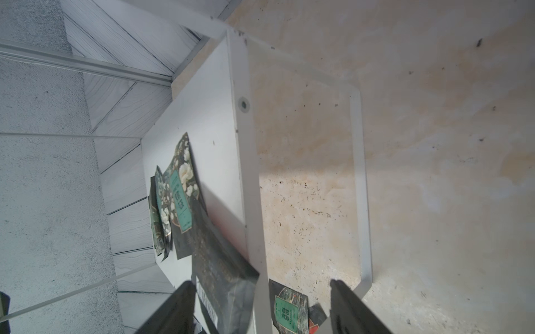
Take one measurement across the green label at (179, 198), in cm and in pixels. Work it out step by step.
Physical span ≈ 5.3 cm
Edge pixels: (173, 171), (187, 230)
Apparent span = √((187 − 173)² + (230 − 171)²) = 61 px
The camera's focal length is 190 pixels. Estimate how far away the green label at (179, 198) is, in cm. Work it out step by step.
Depth = focal length × physical span ÷ apparent span = 190 × 5.3 ÷ 61 = 16.5 cm
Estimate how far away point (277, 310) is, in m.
0.332
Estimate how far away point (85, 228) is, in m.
0.574
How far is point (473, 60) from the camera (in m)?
0.140
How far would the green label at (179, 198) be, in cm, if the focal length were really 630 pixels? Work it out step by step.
Depth = focal length × physical span ÷ apparent span = 630 × 5.3 ÷ 61 = 54.7 cm
